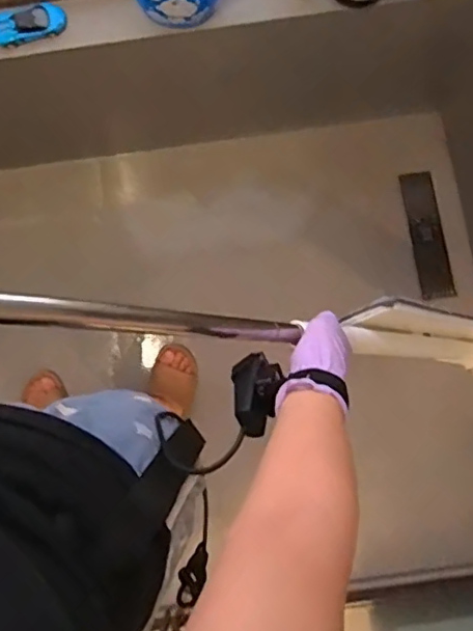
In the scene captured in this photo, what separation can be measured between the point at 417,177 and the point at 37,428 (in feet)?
4.05

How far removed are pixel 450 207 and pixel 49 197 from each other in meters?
1.18

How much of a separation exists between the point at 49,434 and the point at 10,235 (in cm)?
153.8

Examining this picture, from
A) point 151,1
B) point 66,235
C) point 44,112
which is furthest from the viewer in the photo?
point 66,235

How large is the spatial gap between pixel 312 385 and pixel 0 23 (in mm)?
729

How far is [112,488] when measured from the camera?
415 millimetres

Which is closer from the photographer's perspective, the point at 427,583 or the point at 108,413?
the point at 108,413

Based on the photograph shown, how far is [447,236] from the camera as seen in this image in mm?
1408

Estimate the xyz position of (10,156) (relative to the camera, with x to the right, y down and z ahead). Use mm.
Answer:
(-497, -350, 1222)

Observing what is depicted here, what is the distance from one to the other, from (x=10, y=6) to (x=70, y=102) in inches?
10.46

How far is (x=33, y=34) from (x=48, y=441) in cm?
68.6

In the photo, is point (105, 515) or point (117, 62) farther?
point (117, 62)

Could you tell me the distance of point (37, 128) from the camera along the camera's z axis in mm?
1140

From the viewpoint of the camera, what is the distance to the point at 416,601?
1.25 metres

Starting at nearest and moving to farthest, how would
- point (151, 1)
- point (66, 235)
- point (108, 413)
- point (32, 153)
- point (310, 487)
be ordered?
1. point (310, 487)
2. point (108, 413)
3. point (151, 1)
4. point (32, 153)
5. point (66, 235)

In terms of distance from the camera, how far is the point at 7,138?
1148 mm

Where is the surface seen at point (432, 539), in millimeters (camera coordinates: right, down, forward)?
(418, 473, 1344)

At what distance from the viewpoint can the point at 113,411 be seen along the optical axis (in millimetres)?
545

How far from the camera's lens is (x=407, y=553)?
1.35 metres

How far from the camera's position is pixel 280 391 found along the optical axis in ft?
1.69

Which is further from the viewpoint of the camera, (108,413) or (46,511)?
(108,413)

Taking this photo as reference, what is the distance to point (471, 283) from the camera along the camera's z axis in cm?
139.7

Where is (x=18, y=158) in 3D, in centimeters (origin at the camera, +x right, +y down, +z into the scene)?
(-48.7, -34.9, 123.9)
